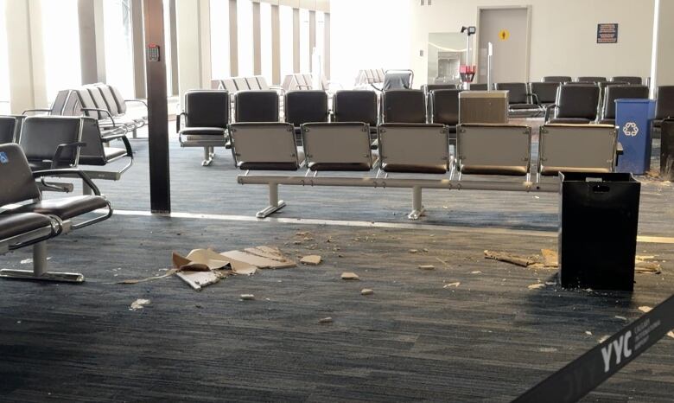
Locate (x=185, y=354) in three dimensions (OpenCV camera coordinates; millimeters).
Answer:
(-644, 647, 3490)

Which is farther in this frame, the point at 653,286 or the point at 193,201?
the point at 193,201

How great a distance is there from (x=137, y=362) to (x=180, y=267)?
1481mm

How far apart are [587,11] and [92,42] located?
938cm

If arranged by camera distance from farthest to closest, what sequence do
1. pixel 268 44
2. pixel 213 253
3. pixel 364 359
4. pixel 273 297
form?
pixel 268 44 > pixel 213 253 > pixel 273 297 > pixel 364 359

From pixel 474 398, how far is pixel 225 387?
3.06 ft

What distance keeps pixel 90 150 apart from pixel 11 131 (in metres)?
0.63

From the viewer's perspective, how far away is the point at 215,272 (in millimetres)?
4773

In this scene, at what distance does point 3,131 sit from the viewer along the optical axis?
6582 mm

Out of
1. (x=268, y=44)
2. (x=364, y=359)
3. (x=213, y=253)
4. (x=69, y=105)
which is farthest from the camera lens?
(x=268, y=44)

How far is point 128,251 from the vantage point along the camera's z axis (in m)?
5.38

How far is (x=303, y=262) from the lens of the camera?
16.5ft

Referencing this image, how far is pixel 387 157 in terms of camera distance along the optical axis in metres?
6.28

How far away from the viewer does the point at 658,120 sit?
988cm

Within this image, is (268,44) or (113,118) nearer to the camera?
(113,118)

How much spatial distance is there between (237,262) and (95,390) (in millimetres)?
1927

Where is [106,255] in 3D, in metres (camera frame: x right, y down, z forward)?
(-1.48, 0.35, 5.27)

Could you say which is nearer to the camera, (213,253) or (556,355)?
(556,355)

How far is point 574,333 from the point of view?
3719 mm

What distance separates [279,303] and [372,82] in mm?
16389

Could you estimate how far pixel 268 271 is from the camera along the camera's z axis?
4852 mm

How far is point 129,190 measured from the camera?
7922 mm

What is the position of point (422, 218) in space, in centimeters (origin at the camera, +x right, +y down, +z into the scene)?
(66, 13, 640)
